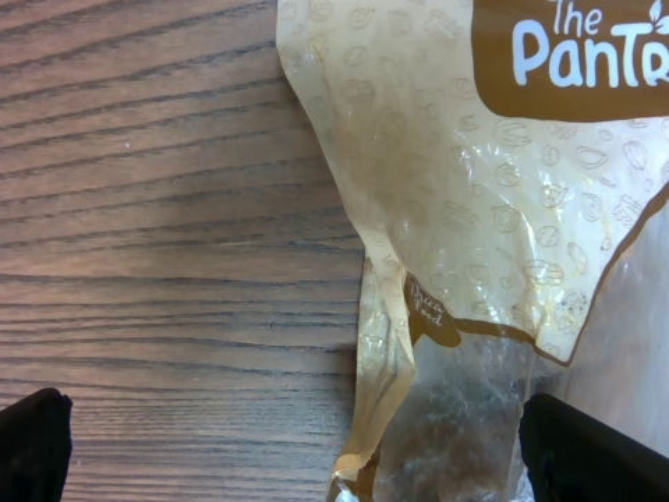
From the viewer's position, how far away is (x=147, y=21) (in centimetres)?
12.4

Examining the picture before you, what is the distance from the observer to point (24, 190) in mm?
138

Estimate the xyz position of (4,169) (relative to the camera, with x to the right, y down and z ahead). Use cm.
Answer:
(-10.5, -2.6, 13.6)

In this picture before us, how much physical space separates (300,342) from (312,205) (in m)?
0.046

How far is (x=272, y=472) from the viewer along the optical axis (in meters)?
0.165

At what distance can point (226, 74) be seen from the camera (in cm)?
12.7

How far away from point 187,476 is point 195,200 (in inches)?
4.16

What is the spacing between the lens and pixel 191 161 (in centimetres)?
13.4

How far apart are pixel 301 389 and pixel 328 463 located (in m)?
0.032

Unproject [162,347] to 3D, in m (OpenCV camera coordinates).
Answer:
(-0.059, 0.033, 0.152)

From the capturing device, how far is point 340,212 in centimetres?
13.8

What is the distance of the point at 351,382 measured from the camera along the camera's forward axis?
0.154 metres

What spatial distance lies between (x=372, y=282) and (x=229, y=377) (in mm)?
60

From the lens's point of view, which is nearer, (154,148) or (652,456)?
(652,456)

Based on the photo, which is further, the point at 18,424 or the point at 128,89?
the point at 128,89

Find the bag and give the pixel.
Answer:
[492, 209]

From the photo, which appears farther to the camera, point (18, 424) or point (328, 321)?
point (328, 321)

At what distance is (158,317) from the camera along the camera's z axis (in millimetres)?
149
